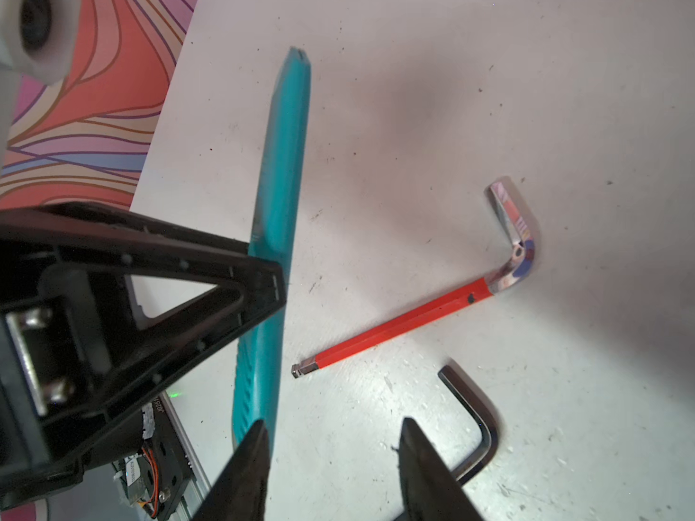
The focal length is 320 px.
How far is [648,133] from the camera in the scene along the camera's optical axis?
15.3 centimetres

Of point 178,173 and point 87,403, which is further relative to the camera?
point 178,173

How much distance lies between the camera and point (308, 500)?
23.5 centimetres

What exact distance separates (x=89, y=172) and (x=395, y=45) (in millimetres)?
493

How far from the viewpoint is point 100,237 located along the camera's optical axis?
0.266 feet

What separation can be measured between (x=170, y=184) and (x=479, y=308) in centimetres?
39.6

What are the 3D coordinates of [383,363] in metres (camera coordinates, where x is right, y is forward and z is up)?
(0.023, 0.213, -0.063)

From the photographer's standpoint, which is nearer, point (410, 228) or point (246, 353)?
point (246, 353)

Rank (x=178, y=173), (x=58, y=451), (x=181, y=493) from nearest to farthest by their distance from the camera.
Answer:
(x=58, y=451) → (x=181, y=493) → (x=178, y=173)

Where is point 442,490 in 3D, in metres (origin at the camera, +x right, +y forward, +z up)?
(0.019, 0.068, -0.045)

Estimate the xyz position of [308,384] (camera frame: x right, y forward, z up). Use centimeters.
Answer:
(-3.1, 24.6, -9.0)

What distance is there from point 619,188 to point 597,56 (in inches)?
2.56

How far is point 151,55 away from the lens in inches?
17.94

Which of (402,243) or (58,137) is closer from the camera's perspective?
(402,243)

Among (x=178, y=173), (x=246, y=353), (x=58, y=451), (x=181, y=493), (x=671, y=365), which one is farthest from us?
(x=178, y=173)

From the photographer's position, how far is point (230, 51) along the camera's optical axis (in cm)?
35.5

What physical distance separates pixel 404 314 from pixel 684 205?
13.3 centimetres

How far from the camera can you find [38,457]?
0.079 meters

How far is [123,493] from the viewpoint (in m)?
0.375

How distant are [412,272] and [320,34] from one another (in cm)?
21.6

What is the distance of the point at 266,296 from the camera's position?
0.365ft

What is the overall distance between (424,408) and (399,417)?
0.018m

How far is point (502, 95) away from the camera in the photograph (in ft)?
0.619
